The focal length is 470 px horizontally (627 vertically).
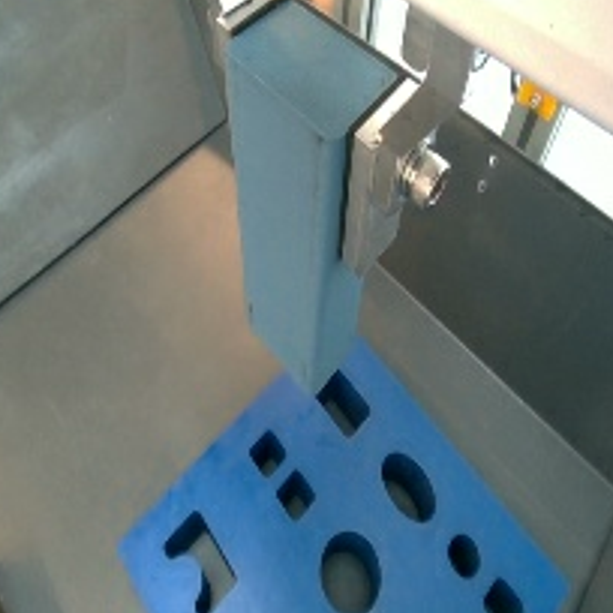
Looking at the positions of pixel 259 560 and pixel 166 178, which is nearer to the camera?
pixel 259 560

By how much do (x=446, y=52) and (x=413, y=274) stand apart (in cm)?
39.2

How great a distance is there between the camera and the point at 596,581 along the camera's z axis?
1.237 feet

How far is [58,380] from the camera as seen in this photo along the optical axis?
0.437 metres

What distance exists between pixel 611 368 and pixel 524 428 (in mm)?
86

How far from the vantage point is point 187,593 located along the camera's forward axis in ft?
1.056

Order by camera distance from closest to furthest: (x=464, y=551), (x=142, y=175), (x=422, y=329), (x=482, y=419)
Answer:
(x=464, y=551) → (x=482, y=419) → (x=422, y=329) → (x=142, y=175)

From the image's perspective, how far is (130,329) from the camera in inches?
18.27

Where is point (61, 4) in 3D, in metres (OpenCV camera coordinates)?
(-0.266, -0.246, 0.485)

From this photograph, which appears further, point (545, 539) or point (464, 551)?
point (545, 539)

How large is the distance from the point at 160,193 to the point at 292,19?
45.0 centimetres

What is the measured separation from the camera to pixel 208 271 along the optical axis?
49.6cm

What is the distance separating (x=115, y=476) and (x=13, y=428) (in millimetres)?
106

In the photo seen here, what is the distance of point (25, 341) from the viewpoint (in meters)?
0.454

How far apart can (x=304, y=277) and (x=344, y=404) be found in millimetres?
290

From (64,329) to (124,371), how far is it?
7.8 centimetres

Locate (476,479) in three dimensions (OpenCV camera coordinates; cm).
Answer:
(12.8, 9.8, 36.4)

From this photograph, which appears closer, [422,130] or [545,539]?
[422,130]

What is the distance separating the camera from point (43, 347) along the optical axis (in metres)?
0.452

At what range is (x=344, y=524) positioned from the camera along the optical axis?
34.6 centimetres

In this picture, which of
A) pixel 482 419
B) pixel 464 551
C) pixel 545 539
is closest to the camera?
pixel 464 551

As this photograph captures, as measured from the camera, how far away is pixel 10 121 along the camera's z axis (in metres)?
0.465

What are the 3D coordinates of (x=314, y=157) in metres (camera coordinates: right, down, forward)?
(0.002, -0.027, 0.115)
